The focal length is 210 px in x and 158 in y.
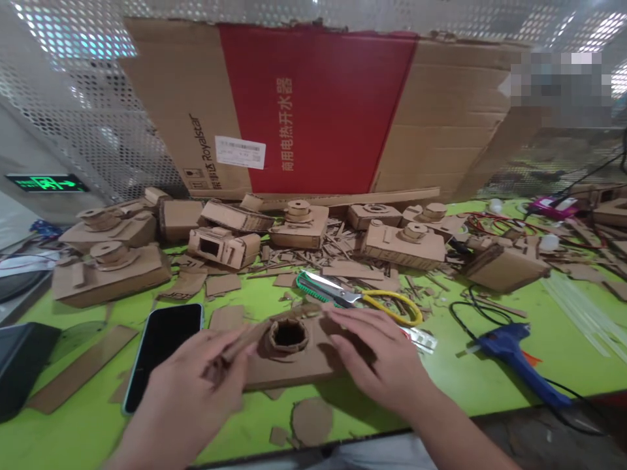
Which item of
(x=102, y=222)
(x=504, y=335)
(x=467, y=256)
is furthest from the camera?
(x=467, y=256)

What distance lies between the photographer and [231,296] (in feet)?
1.237

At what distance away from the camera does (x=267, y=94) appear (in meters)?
0.371

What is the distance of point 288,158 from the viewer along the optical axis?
1.524ft

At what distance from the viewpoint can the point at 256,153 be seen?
0.455 m

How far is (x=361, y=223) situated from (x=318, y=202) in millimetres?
133

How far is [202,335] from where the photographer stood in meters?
0.230

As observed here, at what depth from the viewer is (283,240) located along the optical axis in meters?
0.457

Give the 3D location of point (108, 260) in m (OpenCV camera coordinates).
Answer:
(-0.337, 0.055, 0.344)

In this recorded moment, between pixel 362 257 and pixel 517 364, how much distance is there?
30.4 cm

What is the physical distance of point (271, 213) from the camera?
573mm

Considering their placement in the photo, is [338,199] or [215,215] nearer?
[215,215]

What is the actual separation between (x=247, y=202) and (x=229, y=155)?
0.435ft

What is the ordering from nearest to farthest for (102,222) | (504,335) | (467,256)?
(504,335), (102,222), (467,256)

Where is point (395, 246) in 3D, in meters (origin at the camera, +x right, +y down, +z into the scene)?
(0.163, 0.031, 0.424)

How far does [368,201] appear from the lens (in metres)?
0.543

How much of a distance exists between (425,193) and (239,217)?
46.7cm

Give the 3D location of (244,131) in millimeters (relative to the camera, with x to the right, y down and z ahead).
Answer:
(-136, -268, 418)

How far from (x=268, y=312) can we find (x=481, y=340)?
338 millimetres

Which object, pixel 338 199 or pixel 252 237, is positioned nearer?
pixel 252 237

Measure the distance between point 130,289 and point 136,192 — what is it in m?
0.352

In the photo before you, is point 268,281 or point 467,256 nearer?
point 268,281

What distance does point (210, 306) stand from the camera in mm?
362
